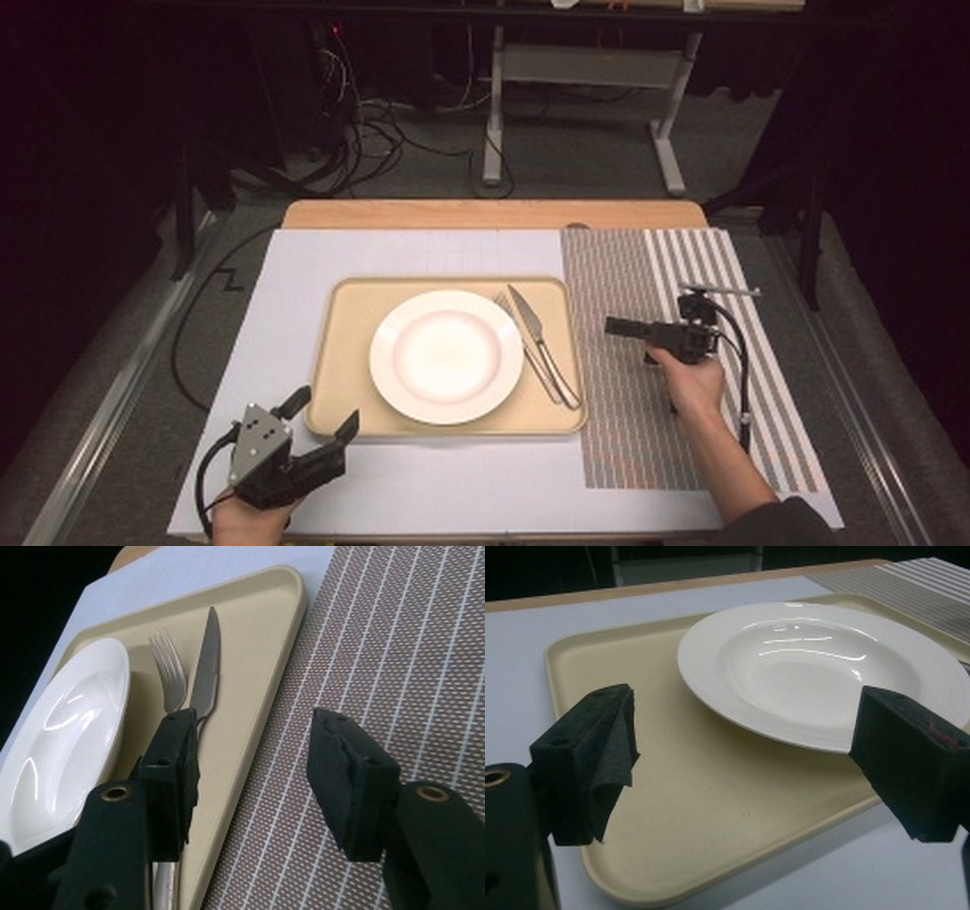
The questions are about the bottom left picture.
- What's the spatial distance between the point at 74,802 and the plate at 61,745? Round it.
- Close to 7 centimeters.
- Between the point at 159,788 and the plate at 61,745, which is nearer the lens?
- Should be the point at 159,788.
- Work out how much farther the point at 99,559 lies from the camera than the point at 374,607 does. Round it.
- 50 centimeters farther.
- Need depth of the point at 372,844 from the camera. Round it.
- The depth is 8 centimeters.
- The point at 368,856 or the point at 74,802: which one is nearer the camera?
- The point at 368,856 is closer.
